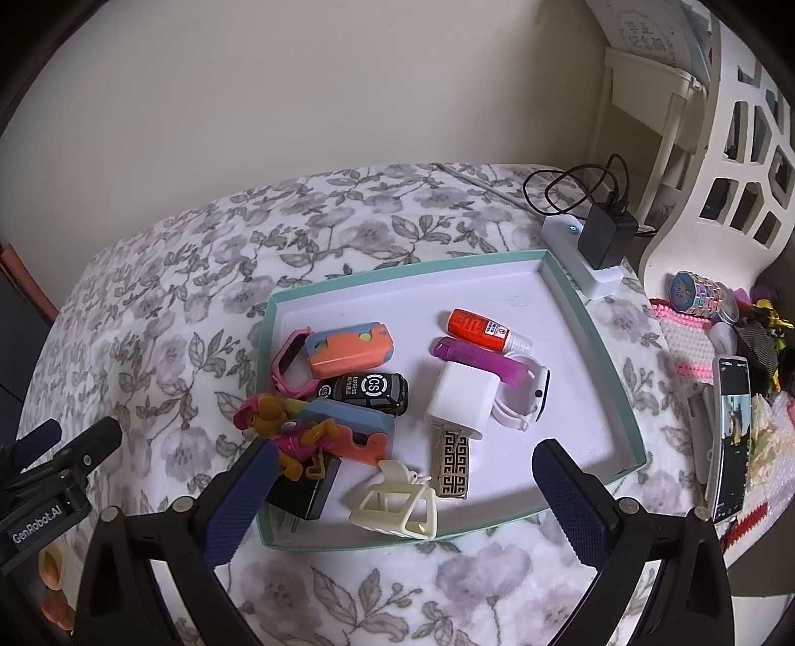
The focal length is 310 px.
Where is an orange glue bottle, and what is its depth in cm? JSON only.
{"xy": [473, 328], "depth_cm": 25.3}
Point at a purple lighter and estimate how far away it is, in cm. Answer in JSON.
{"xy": [512, 373], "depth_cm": 21.2}
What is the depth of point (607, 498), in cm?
6.4
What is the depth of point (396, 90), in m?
0.376
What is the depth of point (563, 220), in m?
0.314
